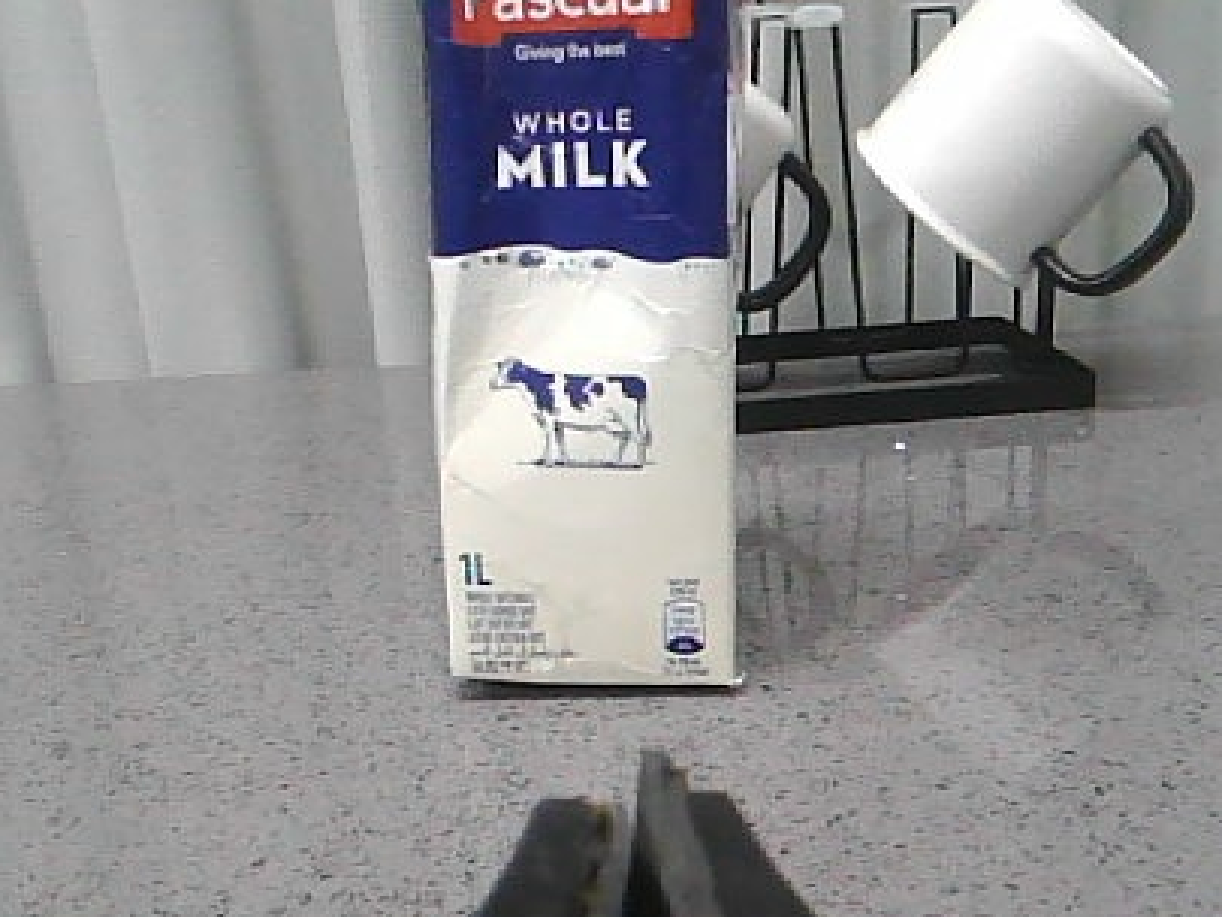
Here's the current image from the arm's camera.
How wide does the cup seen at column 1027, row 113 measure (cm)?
About 11.6 centimetres.
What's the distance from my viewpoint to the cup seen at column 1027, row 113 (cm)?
About 54.8 centimetres.
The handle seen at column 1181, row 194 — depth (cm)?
About 55.7 centimetres.
